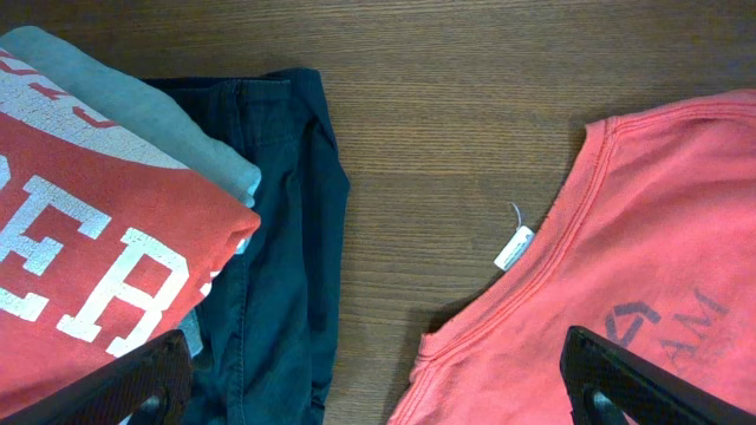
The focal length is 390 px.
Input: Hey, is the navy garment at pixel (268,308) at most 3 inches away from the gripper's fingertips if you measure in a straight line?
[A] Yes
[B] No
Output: [B]
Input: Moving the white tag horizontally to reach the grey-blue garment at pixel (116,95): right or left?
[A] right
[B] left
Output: [B]
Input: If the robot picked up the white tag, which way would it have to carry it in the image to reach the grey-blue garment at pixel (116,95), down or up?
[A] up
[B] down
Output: [A]
